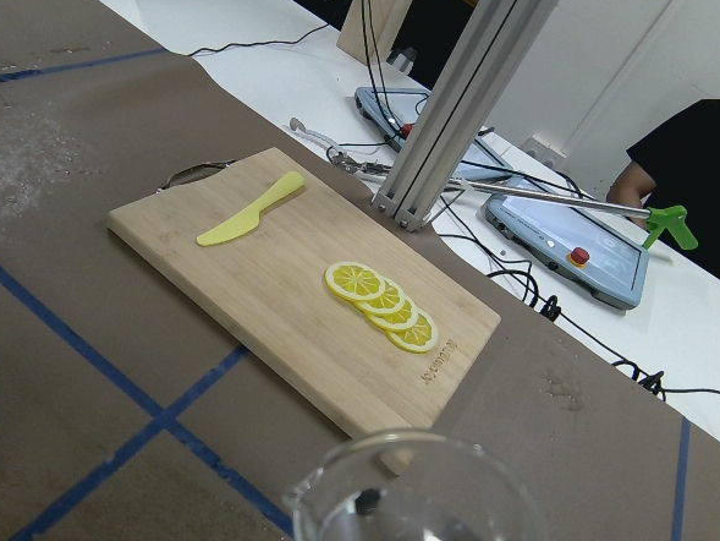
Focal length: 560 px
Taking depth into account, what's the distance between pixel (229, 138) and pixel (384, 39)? 737 mm
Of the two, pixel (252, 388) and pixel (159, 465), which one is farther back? Pixel (252, 388)
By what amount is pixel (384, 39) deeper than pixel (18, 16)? 592 mm
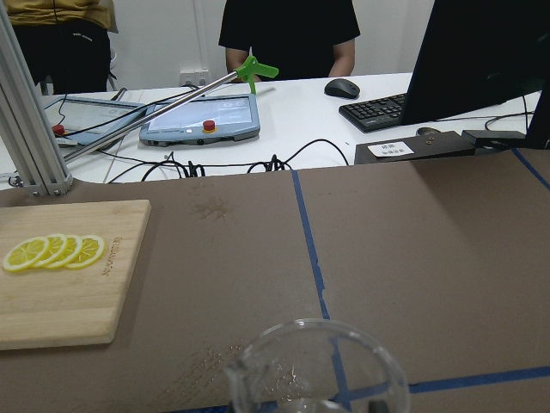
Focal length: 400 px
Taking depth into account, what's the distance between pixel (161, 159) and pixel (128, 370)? 599 mm
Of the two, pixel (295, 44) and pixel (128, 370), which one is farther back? Pixel (295, 44)
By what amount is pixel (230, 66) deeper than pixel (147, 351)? 1139 mm
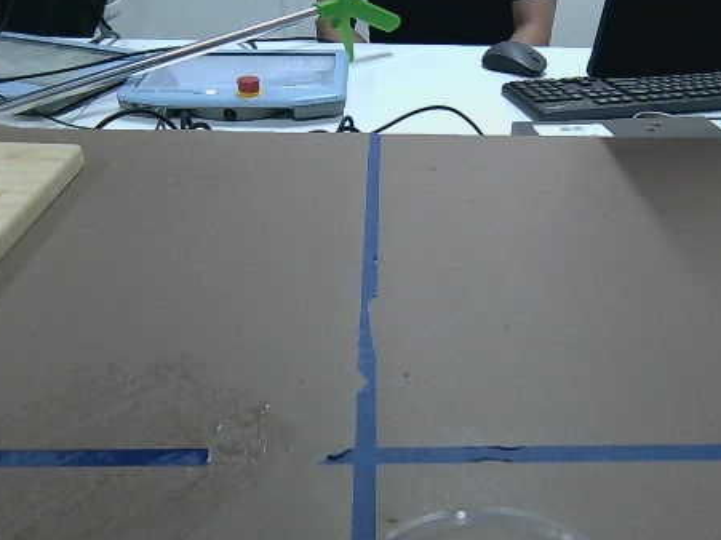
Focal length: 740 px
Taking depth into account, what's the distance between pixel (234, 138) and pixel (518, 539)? 491 mm
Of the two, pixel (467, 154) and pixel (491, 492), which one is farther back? Pixel (467, 154)
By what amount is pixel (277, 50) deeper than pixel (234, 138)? 529 mm
